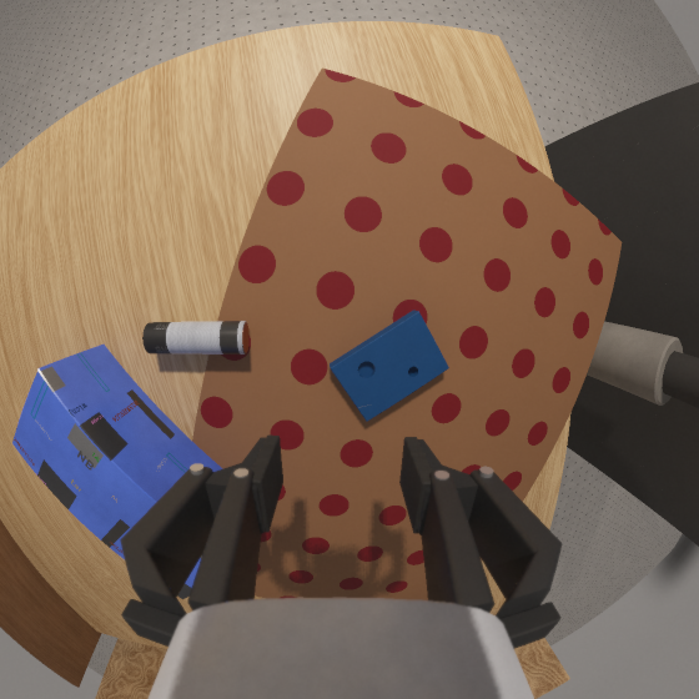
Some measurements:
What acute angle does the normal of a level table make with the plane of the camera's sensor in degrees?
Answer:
76°
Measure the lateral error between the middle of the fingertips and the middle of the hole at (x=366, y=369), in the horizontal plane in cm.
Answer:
3cm
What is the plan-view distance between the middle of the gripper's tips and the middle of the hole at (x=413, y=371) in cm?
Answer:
6cm
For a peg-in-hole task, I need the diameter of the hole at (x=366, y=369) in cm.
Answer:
1cm
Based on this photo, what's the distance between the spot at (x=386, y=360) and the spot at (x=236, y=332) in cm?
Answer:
9cm
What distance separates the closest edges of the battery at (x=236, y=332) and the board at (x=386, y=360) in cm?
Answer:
5cm
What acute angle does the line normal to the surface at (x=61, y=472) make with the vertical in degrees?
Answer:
0°
